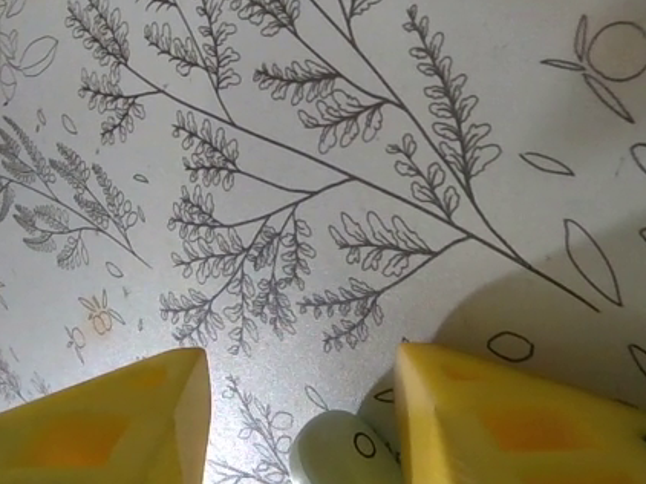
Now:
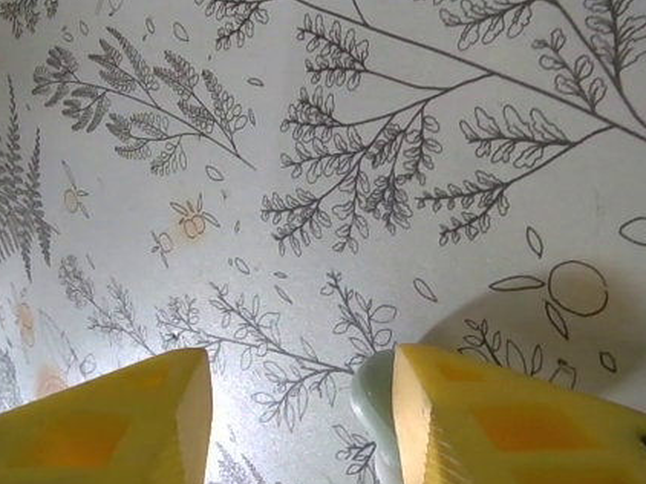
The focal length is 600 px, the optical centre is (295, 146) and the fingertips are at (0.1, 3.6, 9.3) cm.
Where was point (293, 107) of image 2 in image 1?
[176, 206]
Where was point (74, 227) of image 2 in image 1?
out of view
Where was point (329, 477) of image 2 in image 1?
out of view
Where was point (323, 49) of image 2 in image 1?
[197, 147]
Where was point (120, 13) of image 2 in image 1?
[13, 102]
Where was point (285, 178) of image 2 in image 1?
[177, 277]
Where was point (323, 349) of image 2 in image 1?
[231, 454]
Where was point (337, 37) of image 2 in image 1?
[208, 135]
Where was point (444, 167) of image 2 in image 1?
[320, 272]
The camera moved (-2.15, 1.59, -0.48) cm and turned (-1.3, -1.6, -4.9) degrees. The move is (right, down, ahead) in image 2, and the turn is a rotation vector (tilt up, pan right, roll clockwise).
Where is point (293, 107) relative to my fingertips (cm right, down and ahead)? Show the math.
Same point in image 1: (176, 206)
Lens distortion: small
Without the rotation = (176, 206) rotated by (1.3, 1.6, 4.9) degrees = (189, 182)
Disparity in x = 189 - 293 = -104 px
Pixels from centre = 189 - 295 = -106 px
Depth = (focal length × move right - pixels from centre × move ahead) / disparity = (600 × (-2.15) - (-106) × (-0.48)) / (-104) = (-1290 - 50.88) / (-104) = -1340.88 / (-104) = 12.9 cm
Right of the camera = (x - centre x) × depth / focal length = (293 - 295) × 12.9 / 600 = 0.0 cm
Down from the camera = (y - centre y) × depth / focal length = (107 - 146) × 12.9 / 600 = -0.8 cm
Offset = (right, down, depth) - fingertips = (0.0, -0.8, 12.9) - (0.1, 3.6, 9.3) = (-0.1, -4.4, 3.6) cm
Would closing now pinch that exact spot? no
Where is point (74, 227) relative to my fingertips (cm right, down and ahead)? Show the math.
Same point in image 1: out of view, so can't triangulate
Estimated depth ≈ 20.1 cm
Right of the camera = (x - centre x) × depth / focal length = (74 - 295) × 20.1 / 600 = -7.4 cm
Down from the camera = (y - centre y) × depth / focal length = (227 - 146) × 20.1 / 600 = 2.7 cm
Offset = (right, down, depth) - fingertips = (-7.4, 2.7, 20.1) - (0.1, 3.6, 9.3) = (-7.5, -0.9, 10.8) cm
Would closing now pinch that exact spot? no
